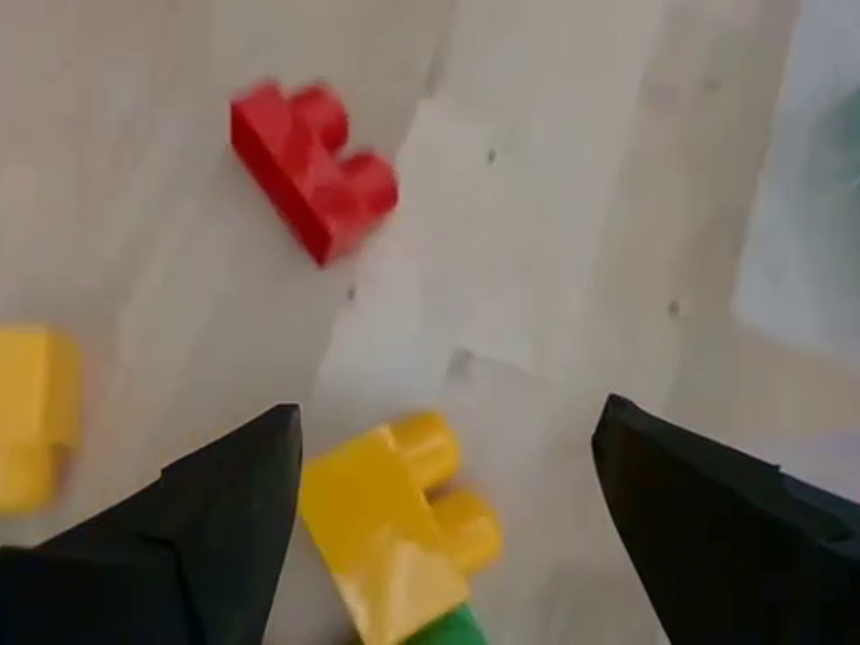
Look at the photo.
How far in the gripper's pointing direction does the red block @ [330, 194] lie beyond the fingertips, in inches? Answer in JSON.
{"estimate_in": 4.4}
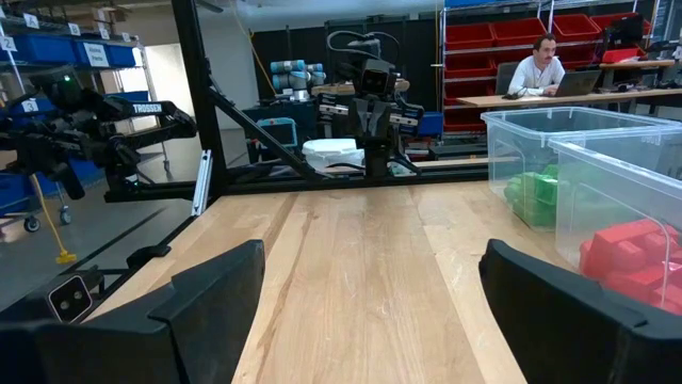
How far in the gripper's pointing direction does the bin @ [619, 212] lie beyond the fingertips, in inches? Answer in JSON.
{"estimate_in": 7.8}
